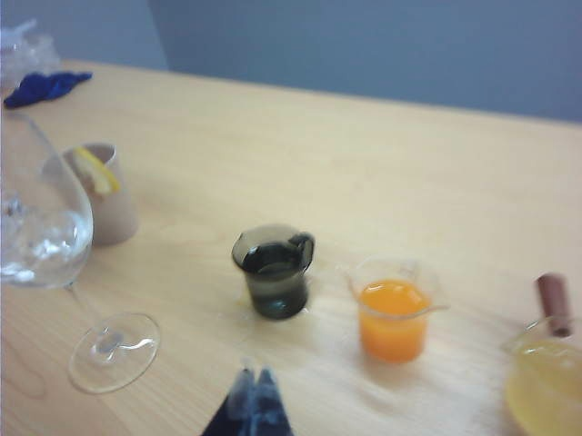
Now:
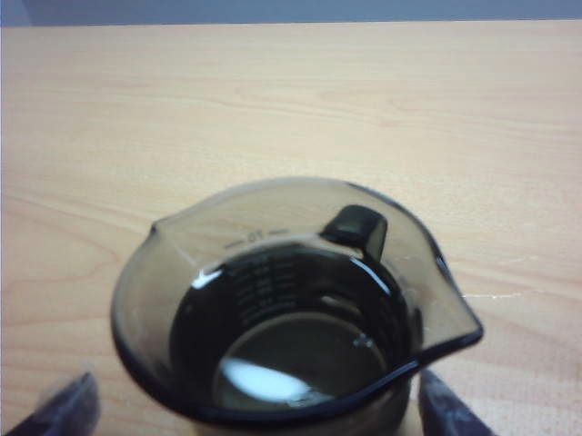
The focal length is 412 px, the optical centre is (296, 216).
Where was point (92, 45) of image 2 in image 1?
[211, 99]
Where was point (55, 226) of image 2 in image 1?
[199, 219]
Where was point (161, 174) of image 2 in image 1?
[244, 199]
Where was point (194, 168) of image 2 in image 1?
[259, 197]
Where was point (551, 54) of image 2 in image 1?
[475, 142]
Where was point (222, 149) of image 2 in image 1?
[273, 188]
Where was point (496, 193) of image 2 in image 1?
[383, 227]
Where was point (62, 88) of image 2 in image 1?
[196, 135]
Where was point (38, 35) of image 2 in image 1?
[178, 83]
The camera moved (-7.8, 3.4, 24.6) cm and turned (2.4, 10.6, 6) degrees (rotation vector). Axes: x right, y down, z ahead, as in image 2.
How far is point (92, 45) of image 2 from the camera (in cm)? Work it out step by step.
Match in image 1: (211, 99)
Lens distortion: small
Corrected for the turn = (211, 99) rotated by (-2.4, -10.6, -6) degrees = (117, 125)
Disparity in y = 125 - 45 = 80 px
Pixels from centre = 125 - 216 = -91 px
Depth = (focal length * move down - pixels from centre * move ahead) / disparity = (412 * 3.4 - (-91) * 24.6) / 80 = (1400.8 - (-2238.6)) / 80 = 3639.4 / 80 = 45.5 cm
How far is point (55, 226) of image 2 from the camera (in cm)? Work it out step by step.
Match in image 1: (199, 219)
Lens distortion: small
Corrected for the turn = (199, 219) rotated by (-2.4, -10.6, -6) degrees = (116, 252)
Disparity in x = 116 - 55 = 61 px
Pixels from centre = 116 - 296 = -180 px
Depth = (focal length * move right - pixels from centre * move ahead) / disparity = (412 * (-7.8) - (-180) * 24.6) / 61 = (-3213.6 - (-4428)) / 61 = 1214.4 / 61 = 19.9 cm
